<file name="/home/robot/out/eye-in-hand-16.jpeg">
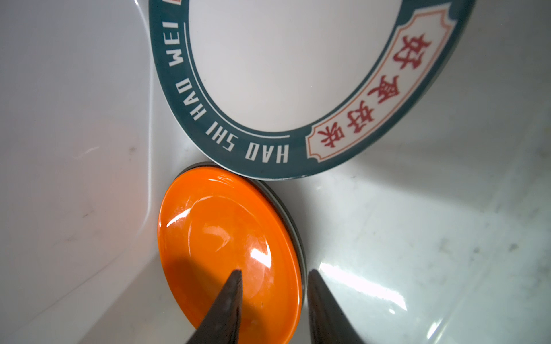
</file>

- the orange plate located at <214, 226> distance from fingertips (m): 0.088
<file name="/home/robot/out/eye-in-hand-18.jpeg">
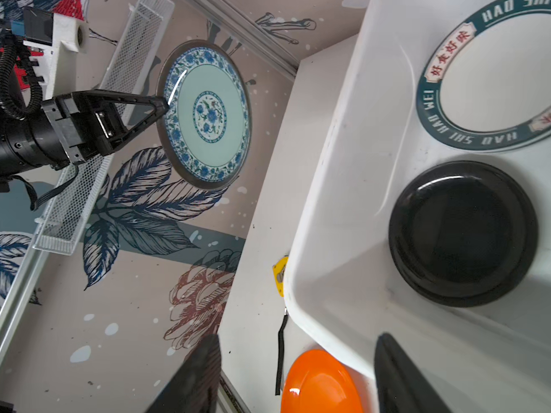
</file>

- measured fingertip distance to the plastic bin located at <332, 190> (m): 0.232
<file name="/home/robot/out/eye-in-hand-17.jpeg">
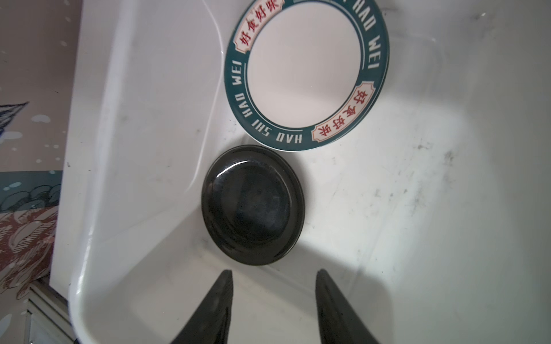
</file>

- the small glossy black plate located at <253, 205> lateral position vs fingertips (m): 0.027 left
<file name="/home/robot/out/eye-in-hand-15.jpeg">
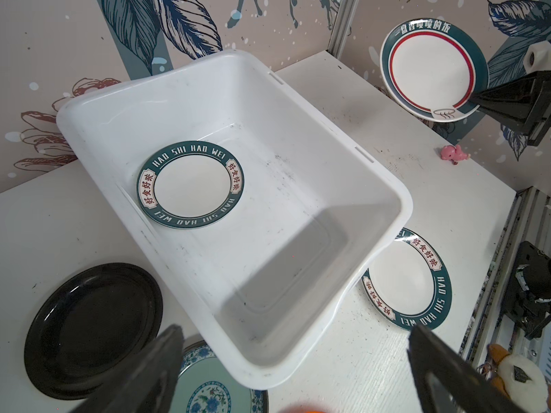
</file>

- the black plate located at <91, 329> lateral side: left
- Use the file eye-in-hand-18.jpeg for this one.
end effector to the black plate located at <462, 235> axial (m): 0.192
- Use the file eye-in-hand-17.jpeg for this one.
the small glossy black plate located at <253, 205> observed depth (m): 0.268
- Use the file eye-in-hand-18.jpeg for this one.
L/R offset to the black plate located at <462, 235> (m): 0.185 right
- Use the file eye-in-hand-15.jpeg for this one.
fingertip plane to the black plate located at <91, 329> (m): 0.147
